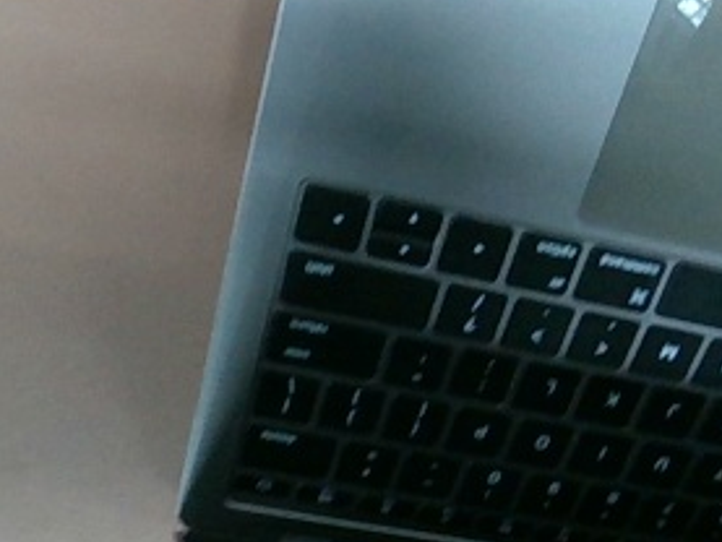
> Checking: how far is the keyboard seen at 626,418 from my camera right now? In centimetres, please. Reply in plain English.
The keyboard seen at 626,418 has a depth from the camera of 29.3 centimetres.
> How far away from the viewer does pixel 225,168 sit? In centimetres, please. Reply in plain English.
In camera coordinates, pixel 225,168 has a depth of 25.6 centimetres.
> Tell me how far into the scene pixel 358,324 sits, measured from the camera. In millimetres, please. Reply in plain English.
Relative to the camera, pixel 358,324 sits at a depth of 273 millimetres.
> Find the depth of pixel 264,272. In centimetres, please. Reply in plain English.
The camera sees pixel 264,272 at a depth of 26.4 centimetres.
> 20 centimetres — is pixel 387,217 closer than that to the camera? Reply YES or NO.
NO
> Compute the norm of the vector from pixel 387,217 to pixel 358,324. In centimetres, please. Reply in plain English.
The segment joining pixel 387,217 and pixel 358,324 has a length of 3.2 centimetres.
